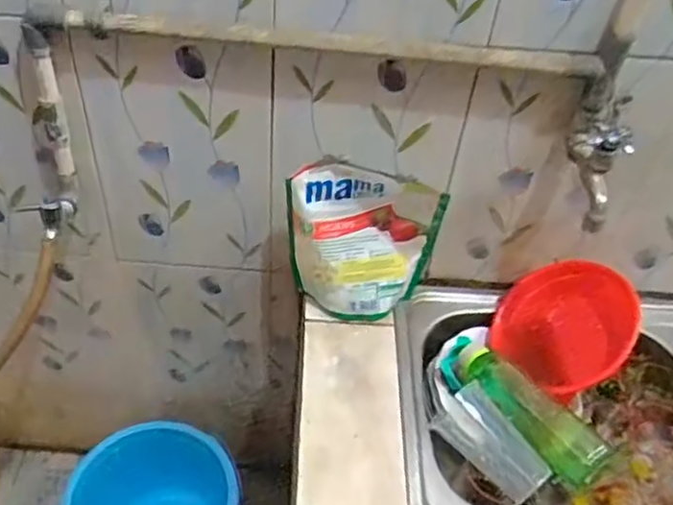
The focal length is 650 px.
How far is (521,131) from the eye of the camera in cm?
82.6

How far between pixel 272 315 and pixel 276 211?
260mm

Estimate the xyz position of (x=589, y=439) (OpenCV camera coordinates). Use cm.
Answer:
(30.2, 22.3, 79.7)

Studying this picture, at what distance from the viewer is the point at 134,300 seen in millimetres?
1073

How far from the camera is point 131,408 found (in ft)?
4.325

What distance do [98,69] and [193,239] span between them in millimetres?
294

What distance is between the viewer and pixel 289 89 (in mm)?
802

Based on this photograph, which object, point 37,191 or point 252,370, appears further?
point 252,370

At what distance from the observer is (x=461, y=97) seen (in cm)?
79.9

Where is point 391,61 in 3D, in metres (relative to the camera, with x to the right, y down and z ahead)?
(0.064, -0.223, 0.766)

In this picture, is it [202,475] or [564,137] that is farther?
[202,475]

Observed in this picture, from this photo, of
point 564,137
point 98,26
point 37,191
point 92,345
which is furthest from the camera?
point 92,345

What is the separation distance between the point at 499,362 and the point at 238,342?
0.473 metres

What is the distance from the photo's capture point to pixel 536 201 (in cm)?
91.1

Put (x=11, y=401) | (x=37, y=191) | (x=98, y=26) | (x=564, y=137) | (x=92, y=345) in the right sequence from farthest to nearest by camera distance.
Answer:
(x=11, y=401) → (x=92, y=345) → (x=37, y=191) → (x=564, y=137) → (x=98, y=26)

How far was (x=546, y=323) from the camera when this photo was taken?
96.9 centimetres

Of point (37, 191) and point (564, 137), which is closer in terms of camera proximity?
point (564, 137)

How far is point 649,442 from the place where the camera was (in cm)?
90.8

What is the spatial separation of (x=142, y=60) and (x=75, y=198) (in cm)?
23.6

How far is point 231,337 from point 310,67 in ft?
1.734

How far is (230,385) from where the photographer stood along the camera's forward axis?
1.253 meters

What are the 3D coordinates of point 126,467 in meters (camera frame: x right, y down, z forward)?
(-0.390, 0.399, 1.179)

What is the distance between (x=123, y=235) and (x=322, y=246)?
322 millimetres
